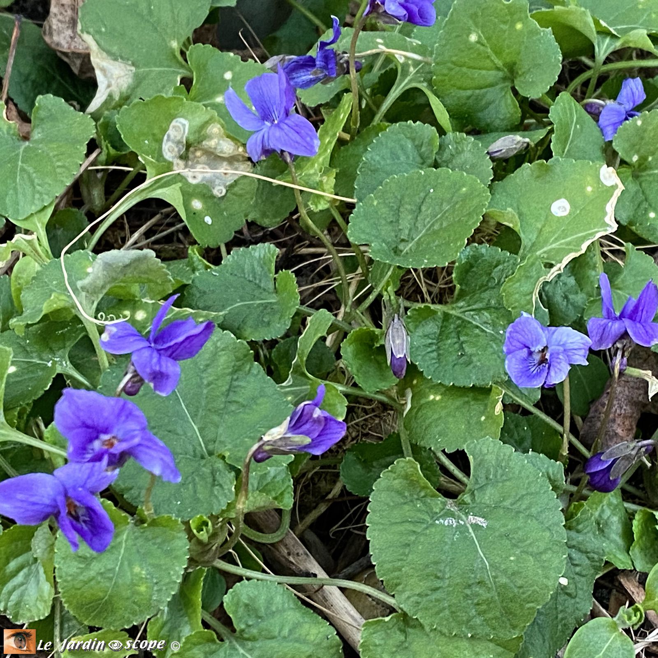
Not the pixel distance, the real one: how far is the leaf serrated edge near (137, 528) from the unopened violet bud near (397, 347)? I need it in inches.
2.9

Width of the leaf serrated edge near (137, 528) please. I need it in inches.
1.1

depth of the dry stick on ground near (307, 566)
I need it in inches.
11.1

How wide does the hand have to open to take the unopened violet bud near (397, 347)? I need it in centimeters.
0.6

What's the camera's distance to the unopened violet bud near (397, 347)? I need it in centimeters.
26.4

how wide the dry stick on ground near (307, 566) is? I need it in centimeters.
0.7

